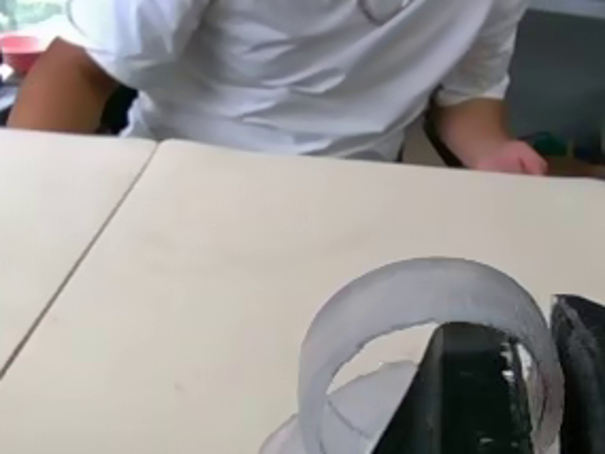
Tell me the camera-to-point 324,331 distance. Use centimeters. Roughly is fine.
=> 11
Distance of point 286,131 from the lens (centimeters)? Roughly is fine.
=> 100
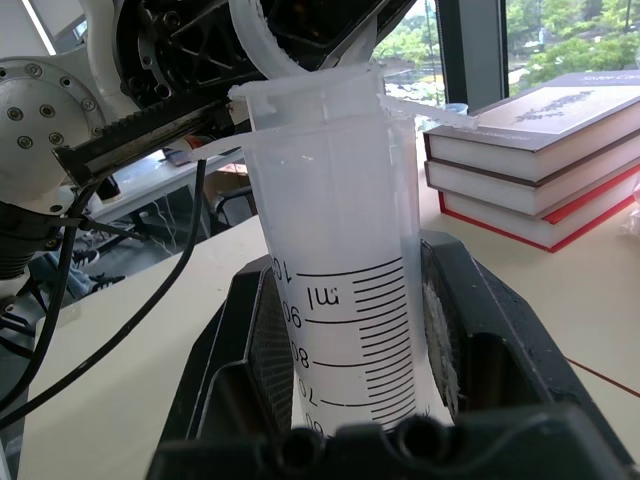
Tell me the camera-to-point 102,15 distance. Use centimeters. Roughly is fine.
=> 11
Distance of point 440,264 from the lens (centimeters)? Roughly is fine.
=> 8
